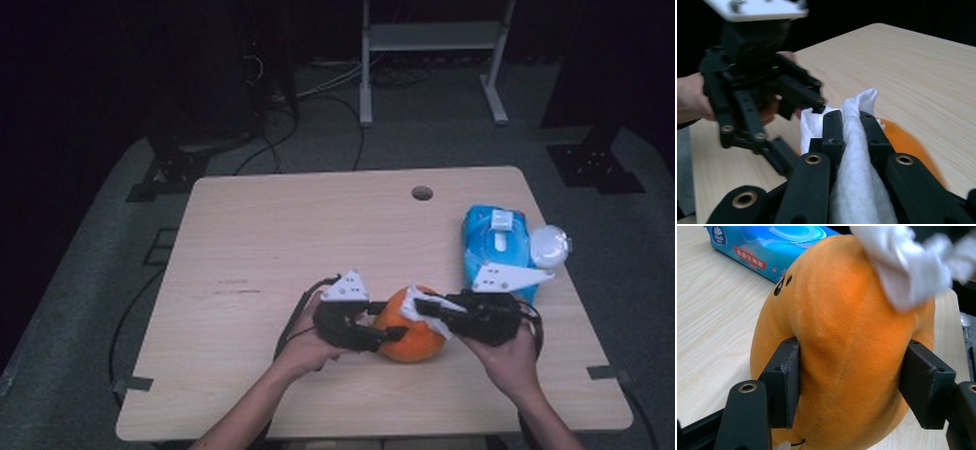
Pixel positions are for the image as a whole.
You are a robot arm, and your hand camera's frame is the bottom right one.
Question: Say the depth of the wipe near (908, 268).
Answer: 0.067 m

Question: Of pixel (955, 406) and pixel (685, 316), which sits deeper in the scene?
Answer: pixel (685, 316)

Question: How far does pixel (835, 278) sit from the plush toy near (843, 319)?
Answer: 0.016 m

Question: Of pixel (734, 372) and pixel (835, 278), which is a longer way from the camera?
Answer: pixel (734, 372)

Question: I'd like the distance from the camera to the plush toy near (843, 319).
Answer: 0.076 m

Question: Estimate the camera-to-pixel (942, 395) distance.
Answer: 0.067 m

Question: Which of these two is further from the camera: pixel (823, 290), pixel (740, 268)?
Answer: pixel (740, 268)

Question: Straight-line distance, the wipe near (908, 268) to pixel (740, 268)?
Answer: 0.293 m

